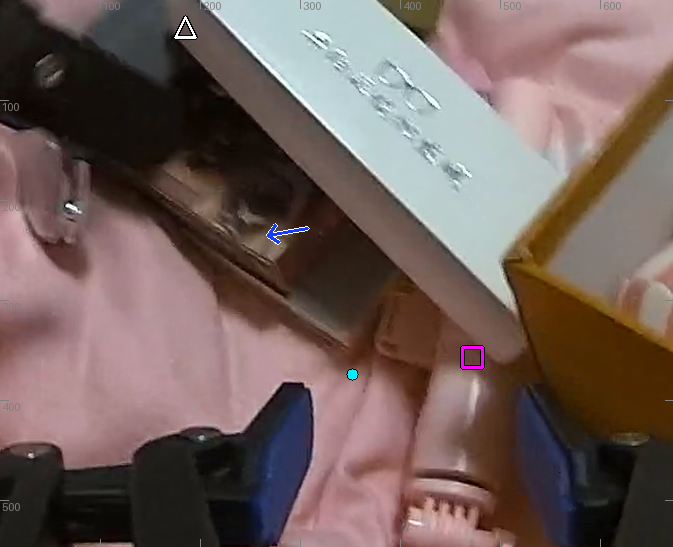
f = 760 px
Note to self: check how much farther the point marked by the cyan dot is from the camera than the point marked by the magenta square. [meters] 0.037
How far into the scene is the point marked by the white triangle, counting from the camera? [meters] 0.237
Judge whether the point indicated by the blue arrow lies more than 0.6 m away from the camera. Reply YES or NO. NO.
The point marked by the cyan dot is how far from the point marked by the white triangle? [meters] 0.129
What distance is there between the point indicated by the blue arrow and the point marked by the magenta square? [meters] 0.078
